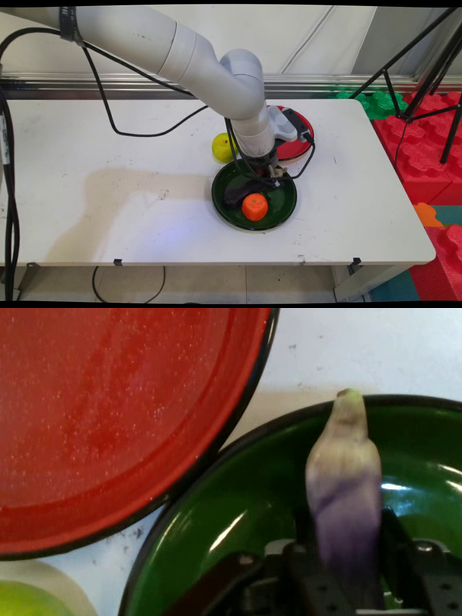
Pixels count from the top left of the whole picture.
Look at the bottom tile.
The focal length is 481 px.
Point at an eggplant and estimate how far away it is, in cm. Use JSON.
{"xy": [344, 499], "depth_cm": 16.1}
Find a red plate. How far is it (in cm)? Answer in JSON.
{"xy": [120, 378], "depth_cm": 23.0}
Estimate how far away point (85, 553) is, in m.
0.235
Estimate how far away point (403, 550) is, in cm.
13.6
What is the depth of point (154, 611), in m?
0.210
